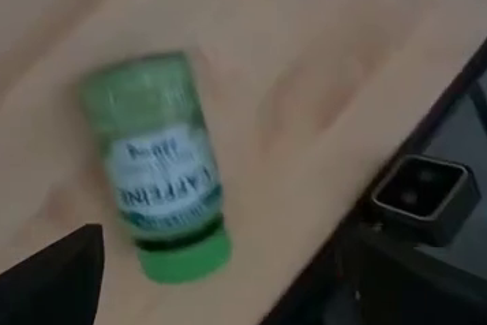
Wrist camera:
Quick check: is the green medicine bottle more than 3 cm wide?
yes
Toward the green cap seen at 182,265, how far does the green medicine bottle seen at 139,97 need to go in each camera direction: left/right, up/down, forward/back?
right by 2 cm, down by 7 cm, forward by 3 cm
